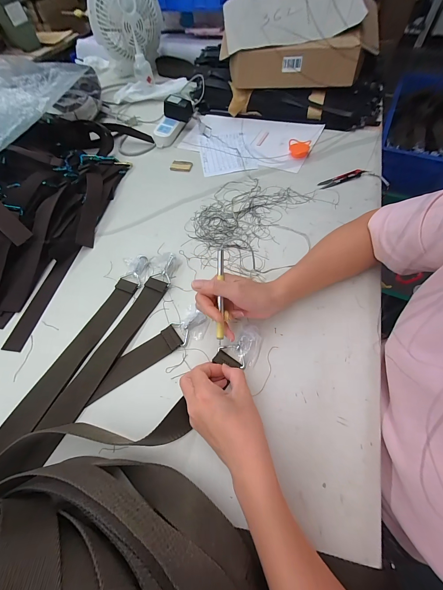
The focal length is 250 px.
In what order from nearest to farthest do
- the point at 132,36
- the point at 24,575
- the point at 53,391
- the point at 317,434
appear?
the point at 24,575, the point at 317,434, the point at 53,391, the point at 132,36

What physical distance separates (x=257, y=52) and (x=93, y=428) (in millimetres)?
976

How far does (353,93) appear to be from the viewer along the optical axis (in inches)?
28.45

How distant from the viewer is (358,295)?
40.6cm

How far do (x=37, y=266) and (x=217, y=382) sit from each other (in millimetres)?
417

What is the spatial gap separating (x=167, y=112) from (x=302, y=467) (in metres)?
0.920

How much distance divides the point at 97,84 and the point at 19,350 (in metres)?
0.871

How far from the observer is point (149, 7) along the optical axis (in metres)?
0.902

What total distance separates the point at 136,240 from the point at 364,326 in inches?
17.61

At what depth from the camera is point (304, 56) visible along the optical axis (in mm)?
697

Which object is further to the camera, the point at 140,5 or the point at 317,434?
the point at 140,5

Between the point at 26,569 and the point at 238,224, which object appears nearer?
the point at 26,569

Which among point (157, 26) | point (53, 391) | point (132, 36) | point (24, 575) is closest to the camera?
point (24, 575)

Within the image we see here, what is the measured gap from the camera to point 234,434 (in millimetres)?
253

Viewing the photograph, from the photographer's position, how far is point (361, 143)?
0.680 metres

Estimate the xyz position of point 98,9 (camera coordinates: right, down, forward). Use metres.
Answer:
(-0.418, -0.967, 0.837)

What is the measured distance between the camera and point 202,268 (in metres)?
0.472

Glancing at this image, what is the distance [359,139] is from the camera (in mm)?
695

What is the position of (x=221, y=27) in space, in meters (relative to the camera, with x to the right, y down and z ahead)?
(0.000, -1.145, 1.058)

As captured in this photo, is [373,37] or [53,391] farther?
[373,37]

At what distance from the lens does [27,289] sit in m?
0.461

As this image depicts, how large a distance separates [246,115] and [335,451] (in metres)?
0.920

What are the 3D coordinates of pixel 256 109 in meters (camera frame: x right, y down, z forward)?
(0.109, -0.585, 0.779)
